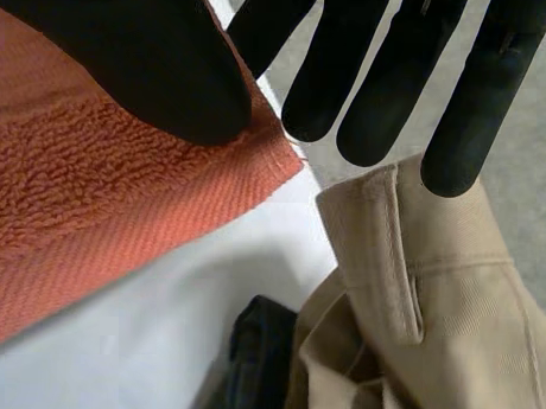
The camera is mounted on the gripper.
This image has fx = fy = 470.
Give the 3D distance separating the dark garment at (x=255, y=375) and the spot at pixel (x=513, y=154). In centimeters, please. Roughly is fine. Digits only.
39
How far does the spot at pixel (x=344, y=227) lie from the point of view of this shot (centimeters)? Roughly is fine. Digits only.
16
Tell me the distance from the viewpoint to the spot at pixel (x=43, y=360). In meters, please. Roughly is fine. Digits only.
0.17
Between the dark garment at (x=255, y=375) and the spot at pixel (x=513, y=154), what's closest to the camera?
dark garment at (x=255, y=375)
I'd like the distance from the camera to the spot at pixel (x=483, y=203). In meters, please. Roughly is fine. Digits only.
0.14
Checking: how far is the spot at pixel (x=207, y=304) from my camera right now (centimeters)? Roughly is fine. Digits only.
26
